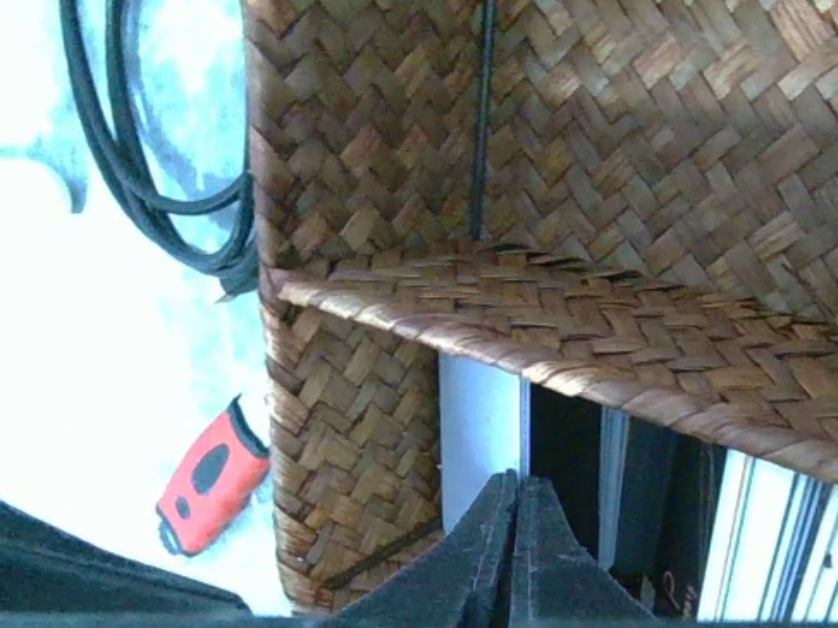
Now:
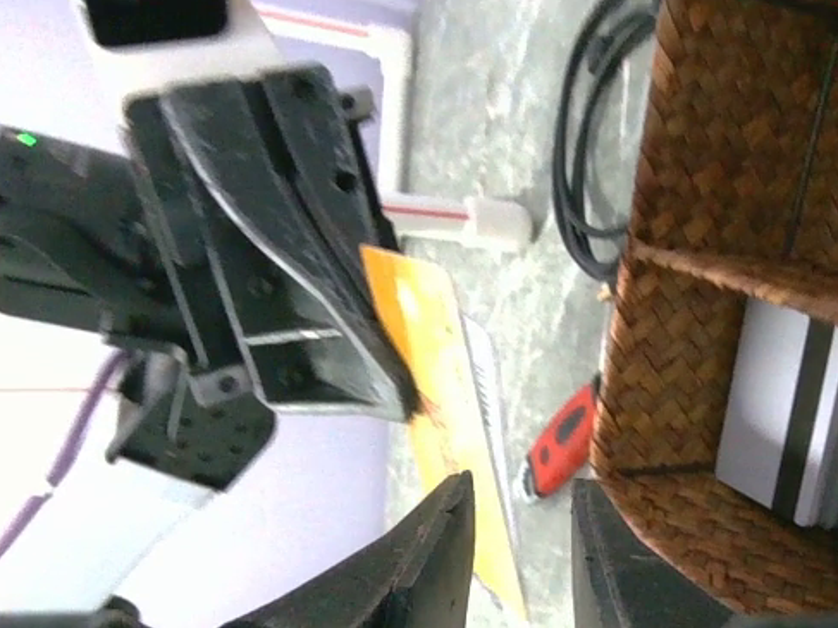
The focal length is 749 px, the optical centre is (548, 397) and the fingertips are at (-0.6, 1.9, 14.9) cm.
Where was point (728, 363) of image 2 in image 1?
[431, 389]
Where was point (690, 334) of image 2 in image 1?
[378, 371]
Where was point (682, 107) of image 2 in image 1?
[304, 47]
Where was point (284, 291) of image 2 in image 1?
out of view
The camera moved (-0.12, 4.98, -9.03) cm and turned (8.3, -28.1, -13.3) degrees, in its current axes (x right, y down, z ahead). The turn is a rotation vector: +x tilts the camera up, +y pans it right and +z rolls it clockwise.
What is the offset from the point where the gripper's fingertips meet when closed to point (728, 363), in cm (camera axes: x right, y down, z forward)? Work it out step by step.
Same point in image 1: (431, 389)
Lens distortion: small
With the camera's turn undone = (431, 389) rotated by (-8.3, 28.1, 13.3) degrees = (799, 518)
Parallax in y = 518 - 363 = 155 px
Pixels from centre = 518 - 397 = 121 px
Depth = (focal length × move down - pixels from centre × move ahead) / parallax = (749 × 4.98 - 121 × (-9.03)) / 155 = (3730.02 - (-1092.63)) / 155 = 4822.65 / 155 = 31.1 cm
Right of the camera = (x - centre x) × depth / focal length = (728 - 548) × 31.1 / 749 = 7.5 cm
Down from the camera = (y - centre y) × depth / focal length = (363 - 397) × 31.1 / 749 = -1.4 cm
Offset = (right, down, depth) - fingertips = (7.5, -1.4, 31.1) - (-0.6, 1.9, 14.9) = (8.1, -3.3, 16.2) cm
Between the fingers? no
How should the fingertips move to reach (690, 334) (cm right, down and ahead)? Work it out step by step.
Same point in image 1: (378, 371)
Lens distortion: small
With the camera's turn undone = (378, 371) rotated by (-8.3, 28.1, 13.3) degrees = (748, 486)
Parallax in y = 486 - 334 = 152 px
Pixels from centre = 486 - 397 = 89 px
Depth = (focal length × move down - pixels from centre × move ahead) / parallax = (749 × 4.98 - 89 × (-9.03)) / 152 = (3730.02 - (-803.67)) / 152 = 4533.69 / 152 = 29.8 cm
Right of the camera = (x - centre x) × depth / focal length = (690 - 548) × 29.8 / 749 = 5.6 cm
Down from the camera = (y - centre y) × depth / focal length = (334 - 397) × 29.8 / 749 = -2.5 cm
Offset = (right, down, depth) - fingertips = (5.6, -2.5, 29.8) - (-0.6, 1.9, 14.9) = (6.2, -4.4, 14.9) cm
Between the fingers? no
